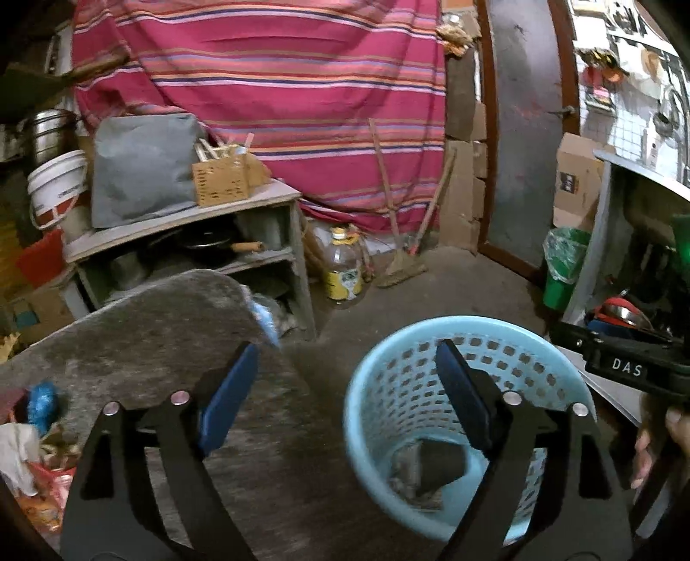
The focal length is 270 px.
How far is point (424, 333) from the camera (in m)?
0.28
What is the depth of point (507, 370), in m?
0.28
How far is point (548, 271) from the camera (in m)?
0.81
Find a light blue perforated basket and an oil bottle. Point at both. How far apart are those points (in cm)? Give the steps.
Light blue perforated basket: pixel (396, 402), depth ≈ 30.8 cm
Oil bottle: pixel (343, 277), depth ≈ 109.7 cm
Offset across the image ≈ 16.8 cm
Depth offset = 109.7 − 30.8 = 78.9 cm
Straight-line distance = √(offset across the image² + depth offset²) = √(16.8² + 78.9²) = 80.7 cm
